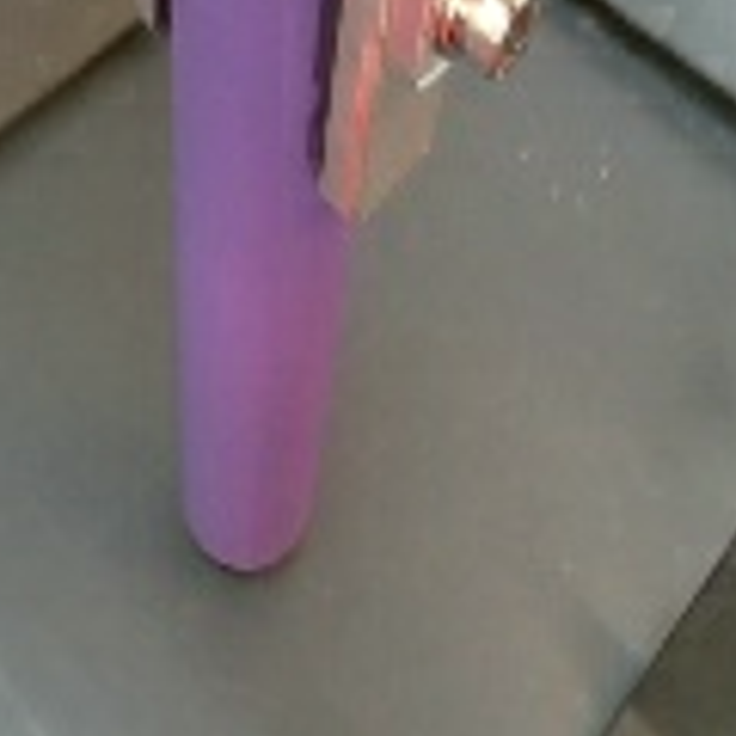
Prompt: Looking at this photo, is the surface at (677, 82) or the surface at (9, 696) farther from where the picture was taken?
[1] the surface at (677, 82) [2] the surface at (9, 696)
Response: 1

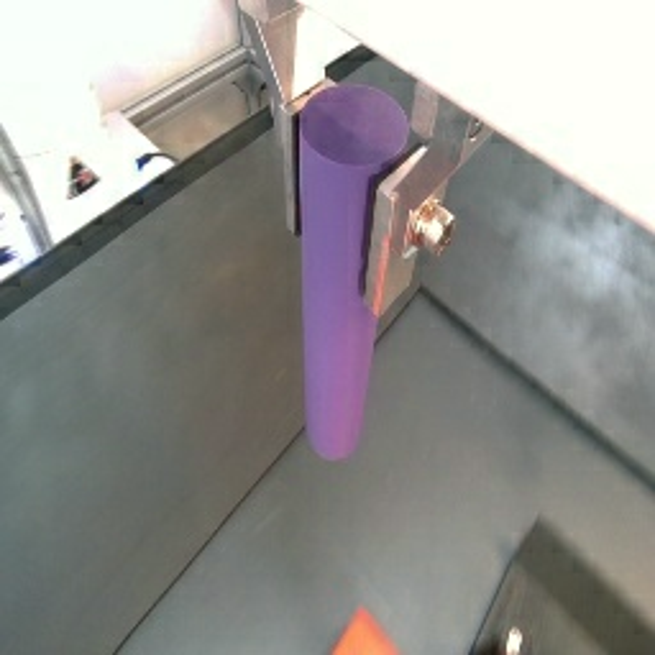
Prompt: Looking at this photo, is the surface at (95, 405) or the surface at (454, 300) farther from where the picture was taken?
[1] the surface at (454, 300) [2] the surface at (95, 405)
Response: 1

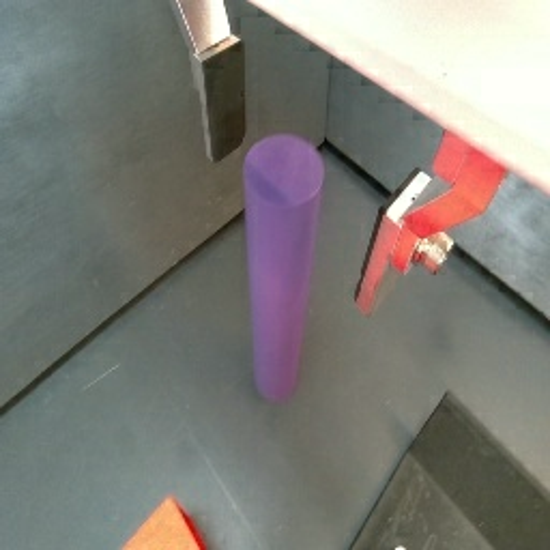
Prompt: Looking at this photo, is the surface at (149, 233) or the surface at (243, 435) farther from where the picture was taken?
[1] the surface at (149, 233) [2] the surface at (243, 435)
Response: 1

